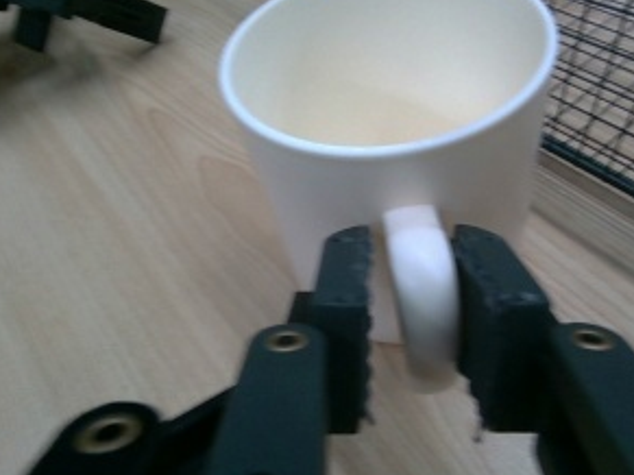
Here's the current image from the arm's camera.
Which is nearest the camera out of pixel column 116, row 99 and pixel column 349, row 31? Return JSON. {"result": "pixel column 349, row 31"}
Estimate the distance that separates pixel column 153, row 354 and the mug at pixel column 397, row 116. Report lengths in inches. Return JSON. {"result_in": 4.9}
So how much further back is pixel column 44, row 5 than the mug at pixel column 397, row 116, then, in inches? Return JSON. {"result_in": 4.0}
Find the real distance, not the image one, between pixel column 116, row 99 and pixel column 127, row 105. Report lengths in inches. Return JSON. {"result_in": 0.5}
Which has the larger depth value, pixel column 127, row 105 or pixel column 456, row 306? Return JSON. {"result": "pixel column 127, row 105"}
